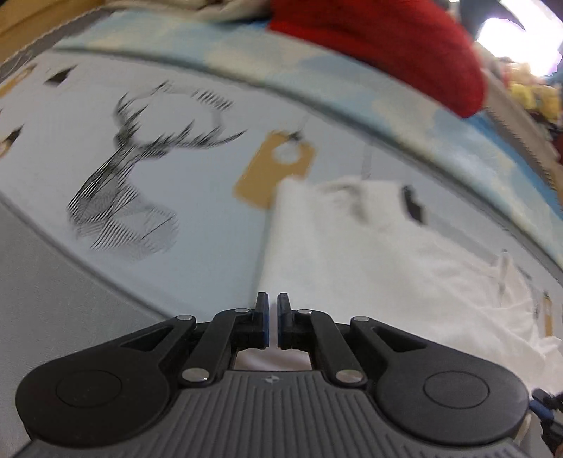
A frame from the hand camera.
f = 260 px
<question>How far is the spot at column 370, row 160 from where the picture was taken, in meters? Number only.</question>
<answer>0.328</answer>
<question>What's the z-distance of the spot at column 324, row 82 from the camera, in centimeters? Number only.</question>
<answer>39.2</answer>
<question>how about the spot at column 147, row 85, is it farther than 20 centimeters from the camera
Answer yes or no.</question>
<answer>yes</answer>
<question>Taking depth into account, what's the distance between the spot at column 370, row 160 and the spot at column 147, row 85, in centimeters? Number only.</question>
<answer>34.0</answer>
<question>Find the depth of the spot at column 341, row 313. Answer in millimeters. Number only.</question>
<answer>203</answer>
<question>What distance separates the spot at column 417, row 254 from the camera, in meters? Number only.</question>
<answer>0.270</answer>
